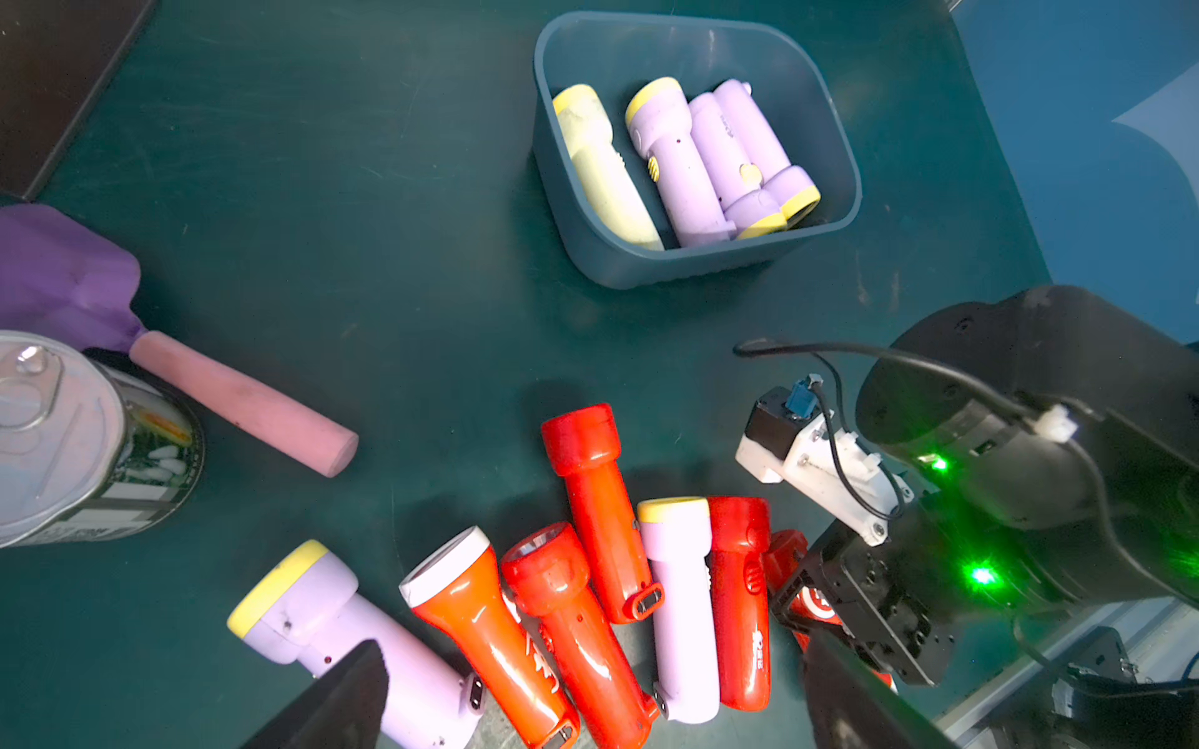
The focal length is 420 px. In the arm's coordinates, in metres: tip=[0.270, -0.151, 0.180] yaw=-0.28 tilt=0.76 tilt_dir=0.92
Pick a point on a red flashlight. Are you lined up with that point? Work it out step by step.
Red flashlight: pixel (581, 435)
Spot straight below the gripper: (507, 561)
Error right in the picture ≈ 0.037 m
Error up in the picture ≈ 0.063 m
Picture right, in the arm's axes = (cos(yaw), sin(yaw)) = (cos(-0.28), sin(-0.28)) = (0.961, -0.276)
Picture up, in the arm's axes = (-sin(yaw), cos(yaw)) = (0.276, 0.961)
Move = error right · picture right + error up · picture up = 0.037 · (0.961, -0.276) + 0.063 · (0.276, 0.961) = (0.053, 0.050) m
Target = tip + move = (0.270, -0.151) + (0.053, 0.050) = (0.323, -0.101) m
Length of the move = √(0.053² + 0.050²) = 0.073 m
Lined up (within 0.02 m)? 0.073 ≥ 0.02, so no
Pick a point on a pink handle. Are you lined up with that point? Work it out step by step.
Pink handle: pixel (239, 399)
Spot straight below the gripper: (507, 561)
Error right in the picture ≈ -0.132 m
Error up in the picture ≈ 0.075 m
Picture right, in the arm's axes = (cos(yaw), sin(yaw)) = (cos(-0.28), sin(-0.28)) = (0.961, -0.276)
Picture up, in the arm's axes = (-sin(yaw), cos(yaw)) = (0.276, 0.961)
Move = error right · picture right + error up · picture up = -0.132 · (0.961, -0.276) + 0.075 · (0.276, 0.961) = (-0.106, 0.109) m
Target = tip + move = (0.270, -0.151) + (-0.106, 0.109) = (0.164, -0.042) m
Length of the move = √((-0.106)² + 0.109²) = 0.152 m
Lined up (within 0.02 m)? 0.152 ≥ 0.02, so no
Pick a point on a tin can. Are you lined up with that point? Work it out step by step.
Tin can: pixel (102, 440)
Spot straight below the gripper: (507, 561)
Error right in the picture ≈ -0.159 m
Error up in the picture ≈ 0.051 m
Picture right, in the arm's axes = (cos(yaw), sin(yaw)) = (cos(-0.28), sin(-0.28)) = (0.961, -0.276)
Picture up, in the arm's axes = (-sin(yaw), cos(yaw)) = (0.276, 0.961)
Move = error right · picture right + error up · picture up = -0.159 · (0.961, -0.276) + 0.051 · (0.276, 0.961) = (-0.139, 0.093) m
Target = tip + move = (0.270, -0.151) + (-0.139, 0.093) = (0.131, -0.058) m
Length of the move = √((-0.139)² + 0.093²) = 0.167 m
Lined up (within 0.02 m)? 0.167 ≥ 0.02, so no
